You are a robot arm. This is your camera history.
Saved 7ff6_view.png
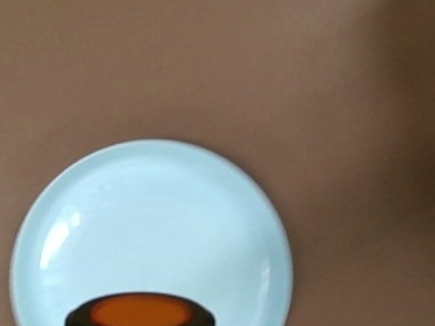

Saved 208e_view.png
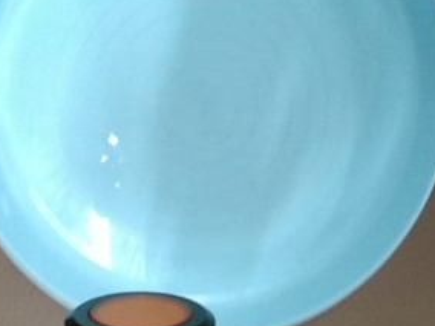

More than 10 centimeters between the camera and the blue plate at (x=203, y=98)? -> yes
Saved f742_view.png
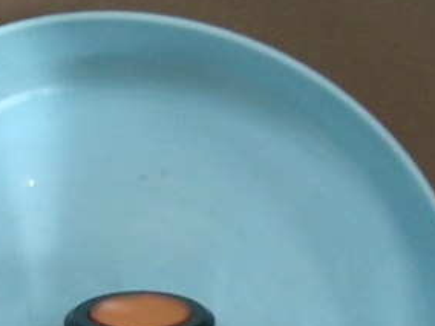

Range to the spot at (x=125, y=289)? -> About 15.6 centimeters.
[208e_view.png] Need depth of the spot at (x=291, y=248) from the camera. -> It's 24.4 centimeters away.
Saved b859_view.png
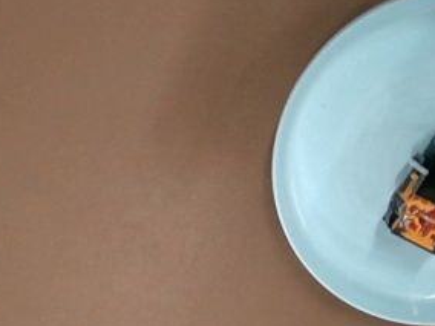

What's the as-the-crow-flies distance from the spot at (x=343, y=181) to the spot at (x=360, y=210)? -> It's about 2.0 centimeters.
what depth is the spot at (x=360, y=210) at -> Around 35.2 centimeters.
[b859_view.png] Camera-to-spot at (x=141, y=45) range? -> Close to 35.3 centimeters.
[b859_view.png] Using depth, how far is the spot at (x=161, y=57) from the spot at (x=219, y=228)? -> Around 10.7 centimeters.
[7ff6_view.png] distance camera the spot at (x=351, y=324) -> 41.5 centimeters from the camera.
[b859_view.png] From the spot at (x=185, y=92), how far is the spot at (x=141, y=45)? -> They're about 3.7 centimeters apart.
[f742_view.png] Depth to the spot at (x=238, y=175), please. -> Somewhere near 15.4 centimeters.
